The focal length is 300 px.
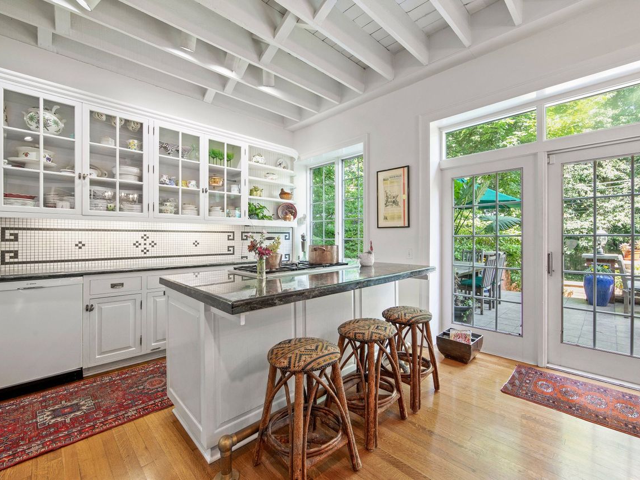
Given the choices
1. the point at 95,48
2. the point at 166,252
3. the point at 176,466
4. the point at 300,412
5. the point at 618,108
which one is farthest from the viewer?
the point at 166,252

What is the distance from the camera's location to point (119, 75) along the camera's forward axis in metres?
3.29

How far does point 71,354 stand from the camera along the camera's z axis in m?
2.56

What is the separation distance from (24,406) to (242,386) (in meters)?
1.74

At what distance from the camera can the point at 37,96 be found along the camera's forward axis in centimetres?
267

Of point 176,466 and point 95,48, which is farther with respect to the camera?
point 95,48

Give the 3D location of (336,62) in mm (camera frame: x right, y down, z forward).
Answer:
(191, -1891, 3160)

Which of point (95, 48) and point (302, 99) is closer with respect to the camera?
point (95, 48)

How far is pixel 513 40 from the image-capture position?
2464 millimetres

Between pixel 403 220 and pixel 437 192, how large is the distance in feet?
1.52

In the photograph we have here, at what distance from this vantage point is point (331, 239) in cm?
454

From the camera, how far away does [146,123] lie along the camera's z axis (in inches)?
127

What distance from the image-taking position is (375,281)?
76.6 inches

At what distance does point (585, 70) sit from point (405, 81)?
1.56 m

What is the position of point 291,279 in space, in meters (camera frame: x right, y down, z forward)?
(-0.17, 0.25, 1.84)

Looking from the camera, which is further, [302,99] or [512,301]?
[302,99]

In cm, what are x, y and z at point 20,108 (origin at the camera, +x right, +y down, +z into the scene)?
(-252, -111, 267)

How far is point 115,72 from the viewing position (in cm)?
325

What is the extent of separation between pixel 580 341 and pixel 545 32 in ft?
8.50

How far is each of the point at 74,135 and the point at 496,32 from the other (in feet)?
12.6

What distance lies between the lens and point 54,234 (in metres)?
2.99

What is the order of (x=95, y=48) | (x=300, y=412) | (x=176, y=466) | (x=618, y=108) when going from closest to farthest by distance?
(x=300, y=412), (x=176, y=466), (x=618, y=108), (x=95, y=48)

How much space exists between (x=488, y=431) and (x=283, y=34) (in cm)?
331
